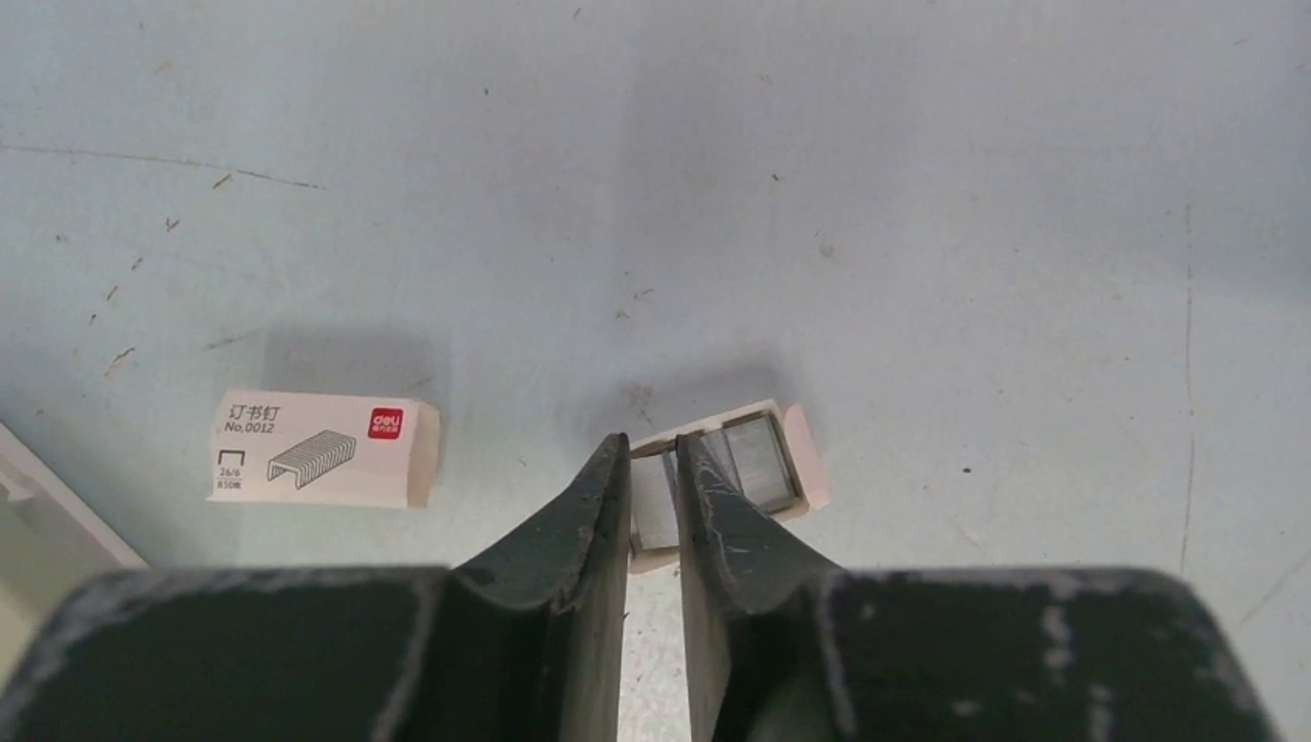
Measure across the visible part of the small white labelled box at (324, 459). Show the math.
Physical size ≈ 2.9 cm
Edge pixels: (323, 503), (327, 395)
Size in pixels = sqrt((327 - 323)^2 + (503 - 395)^2) = 108 px
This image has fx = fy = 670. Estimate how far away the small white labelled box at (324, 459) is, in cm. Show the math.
Depth = focal length * physical size / size in pixels = 670 * 2.9 / 108 = 18.0 cm
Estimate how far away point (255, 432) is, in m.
0.174
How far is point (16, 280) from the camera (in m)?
0.193
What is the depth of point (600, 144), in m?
0.196
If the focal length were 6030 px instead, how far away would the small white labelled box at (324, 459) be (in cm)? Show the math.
Depth = focal length * physical size / size in pixels = 6030 * 2.9 / 108 = 161.9 cm
